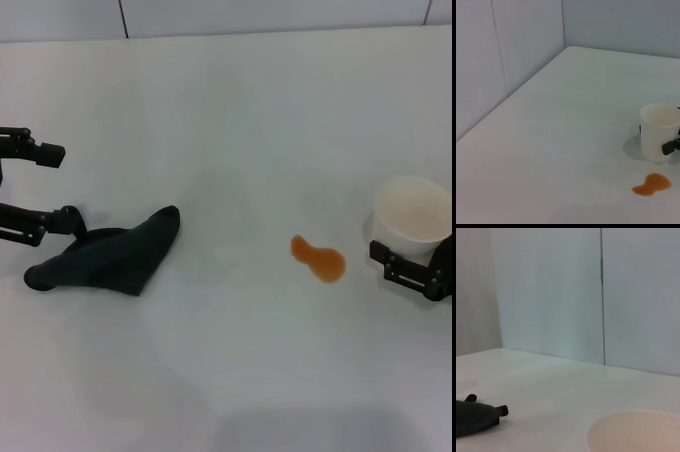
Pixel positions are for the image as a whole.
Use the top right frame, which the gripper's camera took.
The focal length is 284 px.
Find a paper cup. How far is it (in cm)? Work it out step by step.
Location: (659, 131)
Edge pixels: (662, 103), (662, 161)
Size in the image = 161 − 103 = 58 px
Physical size ≈ 9.8 cm
Depth = focal length × physical size ÷ size in the image = 284 × 9.8 ÷ 58 = 48.0 cm
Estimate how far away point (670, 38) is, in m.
0.83
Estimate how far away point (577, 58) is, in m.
0.84
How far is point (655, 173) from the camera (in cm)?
45.5
